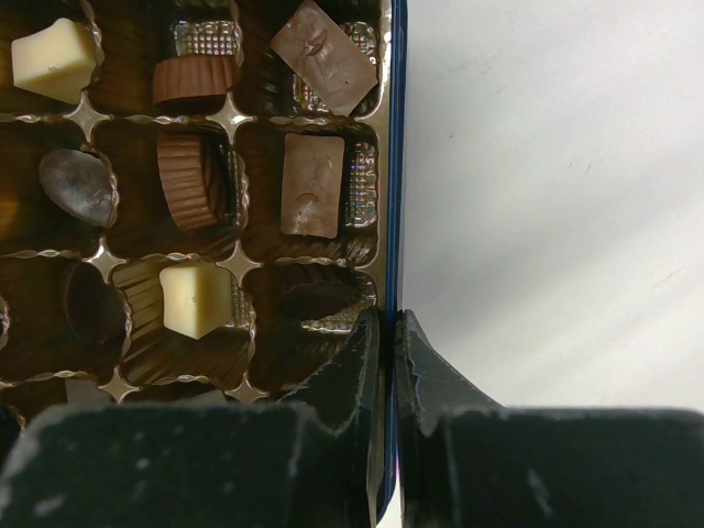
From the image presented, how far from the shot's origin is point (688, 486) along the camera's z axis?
0.03m

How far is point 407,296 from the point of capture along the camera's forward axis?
0.25m

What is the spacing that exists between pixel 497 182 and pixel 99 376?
197mm

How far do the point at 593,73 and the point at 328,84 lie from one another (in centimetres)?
15.4

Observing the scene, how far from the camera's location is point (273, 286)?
188 millimetres

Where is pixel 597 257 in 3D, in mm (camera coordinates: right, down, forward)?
(141, -3, 260)

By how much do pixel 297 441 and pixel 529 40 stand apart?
25.0cm

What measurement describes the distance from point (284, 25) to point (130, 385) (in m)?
0.14

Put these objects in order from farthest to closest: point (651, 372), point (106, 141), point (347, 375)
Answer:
point (651, 372) → point (106, 141) → point (347, 375)

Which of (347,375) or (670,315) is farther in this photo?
(670,315)

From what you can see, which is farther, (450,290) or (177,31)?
(450,290)

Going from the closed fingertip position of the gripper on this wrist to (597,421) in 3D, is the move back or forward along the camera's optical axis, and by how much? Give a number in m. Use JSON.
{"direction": "back", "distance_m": 0.117}

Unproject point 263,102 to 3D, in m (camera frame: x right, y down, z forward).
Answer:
(-0.031, -0.058, 0.174)

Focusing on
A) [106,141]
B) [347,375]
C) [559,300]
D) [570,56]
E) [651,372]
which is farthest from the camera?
[651,372]

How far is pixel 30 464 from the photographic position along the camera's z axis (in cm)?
3.4

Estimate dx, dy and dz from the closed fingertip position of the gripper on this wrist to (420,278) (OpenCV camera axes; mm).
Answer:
(25, -9, 99)

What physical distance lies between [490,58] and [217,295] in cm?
17.0

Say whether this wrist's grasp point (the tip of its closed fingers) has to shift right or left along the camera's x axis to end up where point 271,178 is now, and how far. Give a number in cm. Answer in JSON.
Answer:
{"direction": "left", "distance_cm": 4.2}

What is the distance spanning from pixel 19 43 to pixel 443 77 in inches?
6.54

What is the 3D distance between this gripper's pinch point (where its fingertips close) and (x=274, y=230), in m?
0.06

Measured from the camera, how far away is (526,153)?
242 millimetres

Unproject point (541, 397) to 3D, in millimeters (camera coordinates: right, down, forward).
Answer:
(114, 80, 274)

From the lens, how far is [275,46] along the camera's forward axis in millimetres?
174

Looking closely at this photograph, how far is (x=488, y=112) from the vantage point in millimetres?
235

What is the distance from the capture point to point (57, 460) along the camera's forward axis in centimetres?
3.4

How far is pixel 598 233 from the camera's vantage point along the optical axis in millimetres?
257

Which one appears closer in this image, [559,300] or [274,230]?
[274,230]
